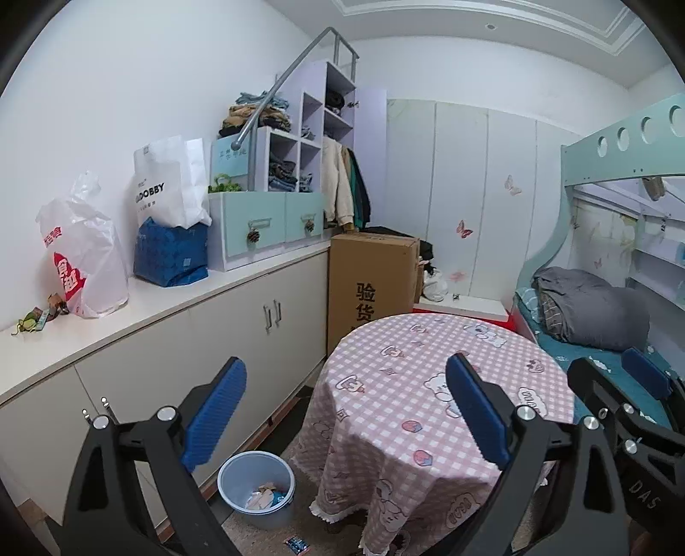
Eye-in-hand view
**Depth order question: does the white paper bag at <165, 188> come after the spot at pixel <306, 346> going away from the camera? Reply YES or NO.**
NO

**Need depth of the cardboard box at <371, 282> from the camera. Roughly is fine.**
Approximately 1.4 m.

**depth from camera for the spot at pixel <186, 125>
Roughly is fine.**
0.9 m or so.

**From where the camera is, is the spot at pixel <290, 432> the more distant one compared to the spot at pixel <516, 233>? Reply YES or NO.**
NO

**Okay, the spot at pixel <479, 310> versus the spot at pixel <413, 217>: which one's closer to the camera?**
The spot at pixel <479, 310> is nearer the lens.

